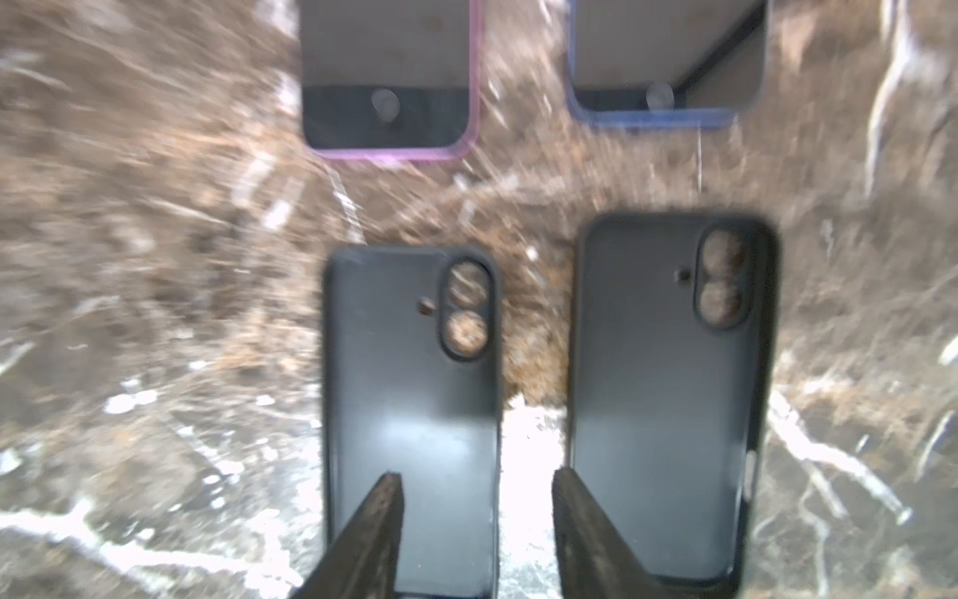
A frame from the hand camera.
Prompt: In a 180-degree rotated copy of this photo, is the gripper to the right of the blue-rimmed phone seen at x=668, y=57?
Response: yes

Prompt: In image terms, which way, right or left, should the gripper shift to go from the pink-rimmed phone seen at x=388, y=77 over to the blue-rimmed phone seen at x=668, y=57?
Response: right

